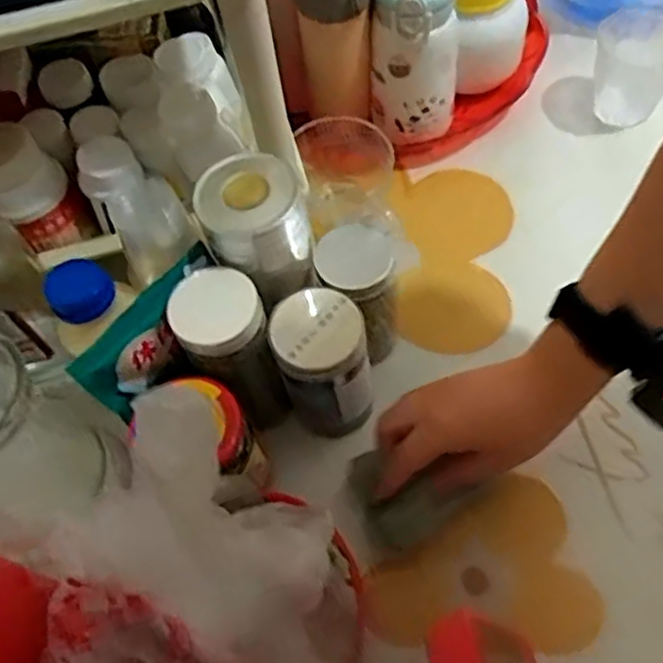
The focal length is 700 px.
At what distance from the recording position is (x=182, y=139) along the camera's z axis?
0.497 metres

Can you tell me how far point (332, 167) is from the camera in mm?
650

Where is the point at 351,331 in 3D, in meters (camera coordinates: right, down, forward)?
(0.014, -0.001, 0.473)

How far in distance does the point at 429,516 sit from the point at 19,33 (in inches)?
15.60

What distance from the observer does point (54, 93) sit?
0.550m

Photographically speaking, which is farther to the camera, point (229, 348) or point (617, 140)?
point (617, 140)

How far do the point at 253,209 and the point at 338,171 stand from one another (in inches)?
8.88

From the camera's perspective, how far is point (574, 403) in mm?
437

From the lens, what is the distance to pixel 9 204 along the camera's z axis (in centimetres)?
50.6

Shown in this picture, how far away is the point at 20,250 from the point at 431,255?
32.5 cm

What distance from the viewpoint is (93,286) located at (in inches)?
18.67

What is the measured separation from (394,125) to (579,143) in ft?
0.645

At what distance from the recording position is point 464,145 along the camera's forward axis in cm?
69.4

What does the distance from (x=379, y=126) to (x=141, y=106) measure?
0.768ft

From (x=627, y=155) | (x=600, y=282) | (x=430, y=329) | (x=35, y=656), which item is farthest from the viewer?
(x=627, y=155)

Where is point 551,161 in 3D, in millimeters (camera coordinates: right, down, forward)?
(224, -174, 699)

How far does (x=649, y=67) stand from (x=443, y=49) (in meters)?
0.198

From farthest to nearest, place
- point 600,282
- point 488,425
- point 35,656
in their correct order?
1. point 488,425
2. point 600,282
3. point 35,656

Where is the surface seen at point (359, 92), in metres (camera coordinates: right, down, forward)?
(0.028, -0.233, 0.671)

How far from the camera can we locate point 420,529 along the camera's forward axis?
0.500 metres

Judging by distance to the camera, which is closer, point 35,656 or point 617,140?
point 35,656

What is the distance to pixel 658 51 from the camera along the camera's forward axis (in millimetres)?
624
